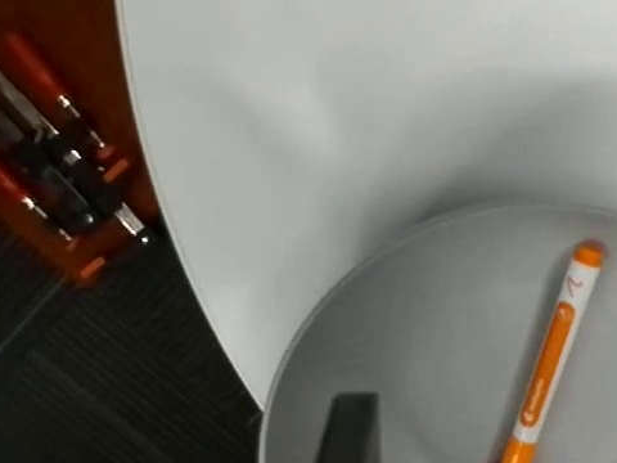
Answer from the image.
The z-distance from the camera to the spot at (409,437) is 346 mm.
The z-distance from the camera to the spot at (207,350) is 1173 mm.
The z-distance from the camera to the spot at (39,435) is 1220 mm.
